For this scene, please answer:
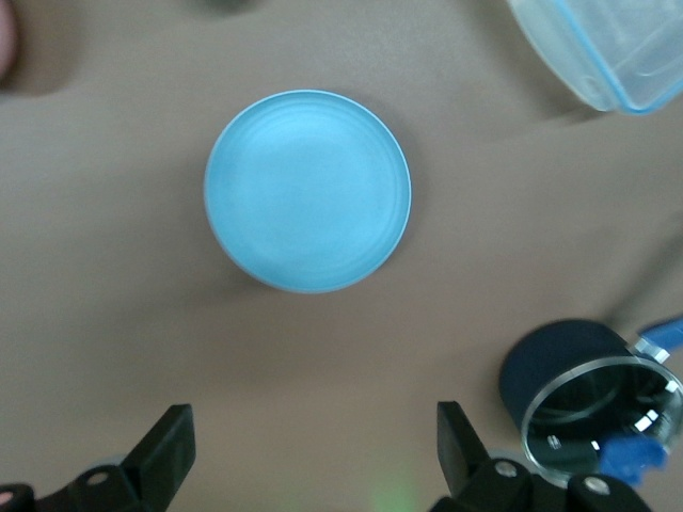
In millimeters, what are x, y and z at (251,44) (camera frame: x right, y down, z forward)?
(-83, -191, 367)

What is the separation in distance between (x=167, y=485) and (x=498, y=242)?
39.2cm

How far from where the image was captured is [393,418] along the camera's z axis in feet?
1.724

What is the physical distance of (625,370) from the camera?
0.435 metres

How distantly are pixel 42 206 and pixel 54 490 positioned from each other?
0.405m

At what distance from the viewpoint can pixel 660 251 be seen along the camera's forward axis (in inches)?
17.51

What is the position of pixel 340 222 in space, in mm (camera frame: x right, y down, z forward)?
(-3, -36, 424)

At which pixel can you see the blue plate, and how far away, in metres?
(307, 191), 0.413 metres

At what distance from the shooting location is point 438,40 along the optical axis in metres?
0.368

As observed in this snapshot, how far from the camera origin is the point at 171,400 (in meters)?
0.508

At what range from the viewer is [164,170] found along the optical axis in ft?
1.333

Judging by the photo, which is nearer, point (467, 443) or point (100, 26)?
point (467, 443)

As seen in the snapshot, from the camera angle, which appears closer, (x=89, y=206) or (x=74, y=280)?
(x=89, y=206)

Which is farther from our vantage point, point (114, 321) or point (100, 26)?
point (114, 321)

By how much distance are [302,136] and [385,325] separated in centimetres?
22.8

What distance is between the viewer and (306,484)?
566mm

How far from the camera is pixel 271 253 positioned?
1.418 feet

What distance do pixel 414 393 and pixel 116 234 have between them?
0.386 m
